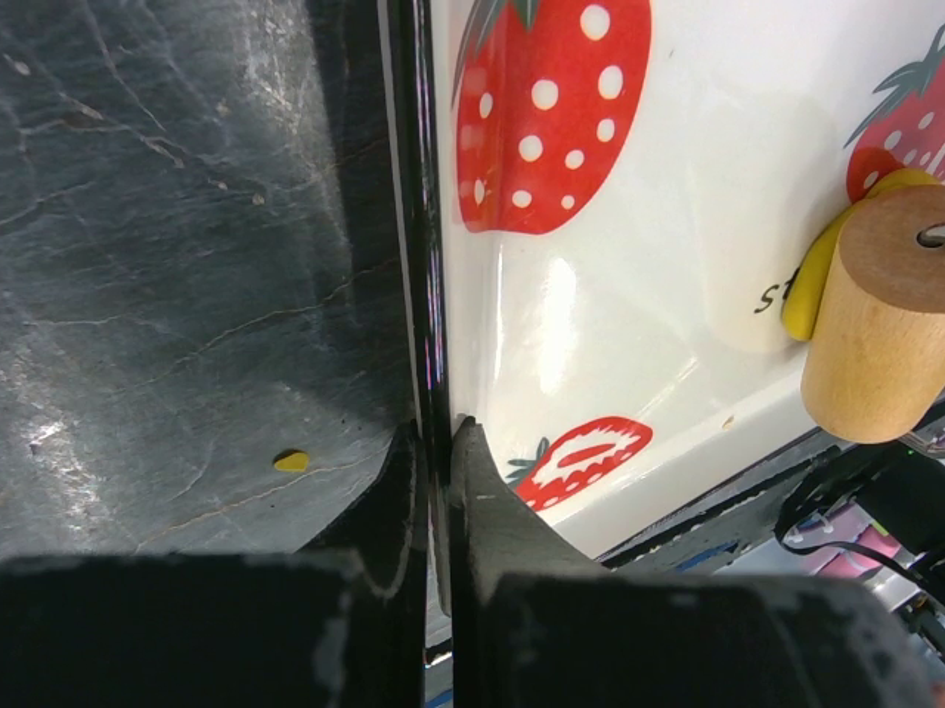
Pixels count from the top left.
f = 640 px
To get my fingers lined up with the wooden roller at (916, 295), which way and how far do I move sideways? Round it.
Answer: Right by 12 centimeters.
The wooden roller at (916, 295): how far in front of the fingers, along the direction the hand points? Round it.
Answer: 3 centimeters.
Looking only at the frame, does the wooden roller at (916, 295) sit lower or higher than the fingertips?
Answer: Higher.
